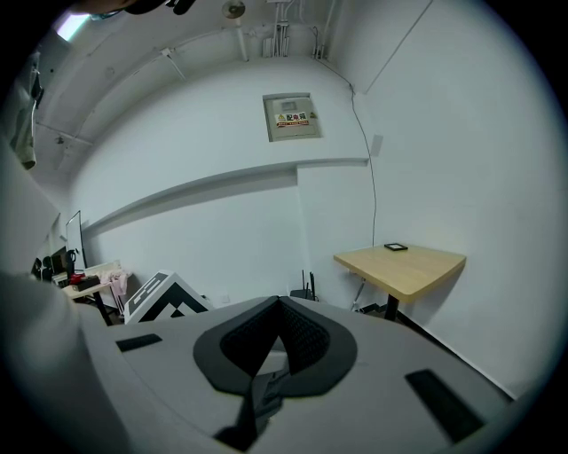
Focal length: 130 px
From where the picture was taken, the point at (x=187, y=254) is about 101.5 cm away.
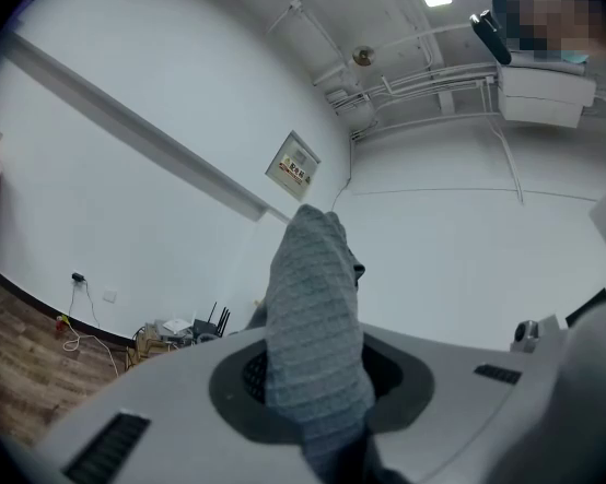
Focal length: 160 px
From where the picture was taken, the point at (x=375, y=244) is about 134.0 cm away.
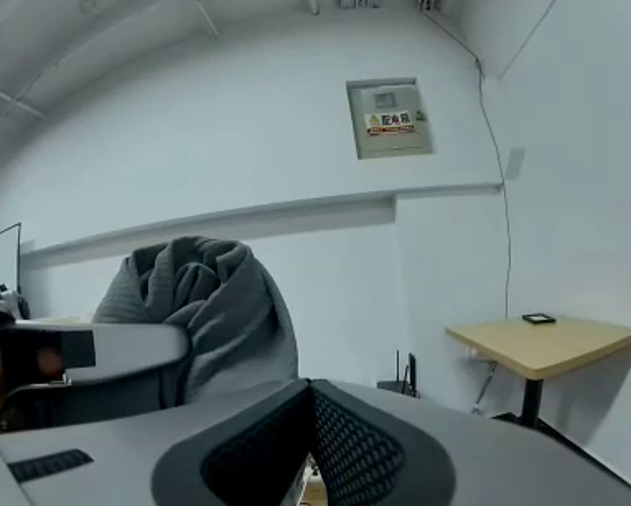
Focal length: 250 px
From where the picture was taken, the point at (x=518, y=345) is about 67.5 cm away.
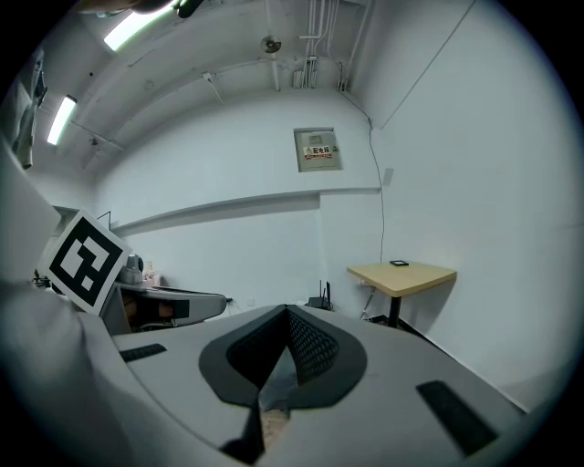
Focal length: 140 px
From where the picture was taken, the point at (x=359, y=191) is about 125.3 cm away.
